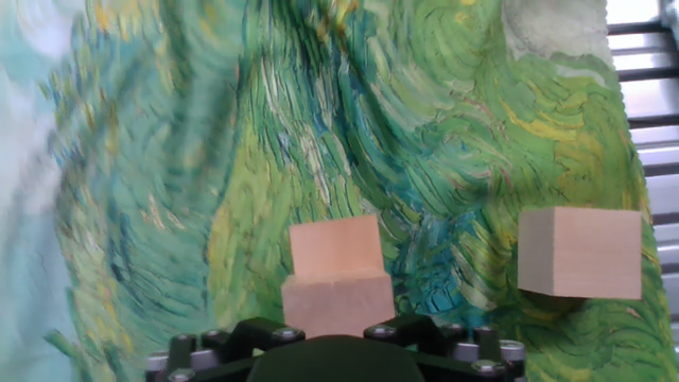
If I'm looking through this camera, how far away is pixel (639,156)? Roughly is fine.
39cm
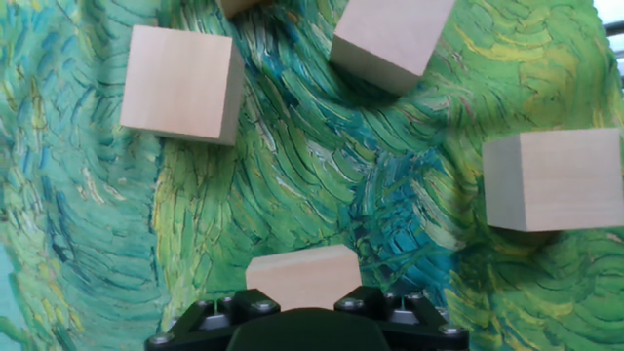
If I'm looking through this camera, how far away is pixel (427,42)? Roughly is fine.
26cm
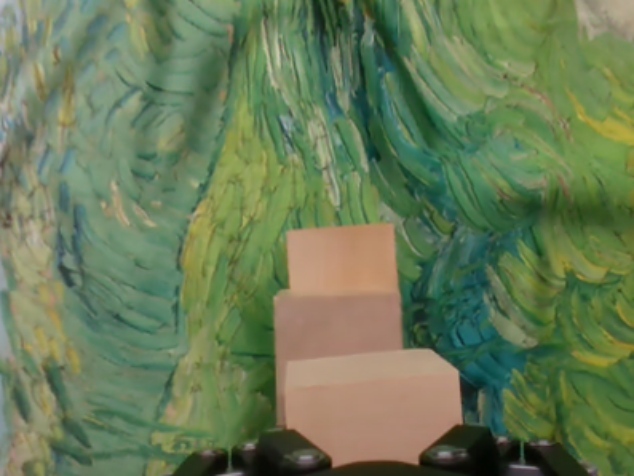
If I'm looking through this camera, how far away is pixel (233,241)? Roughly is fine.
44cm
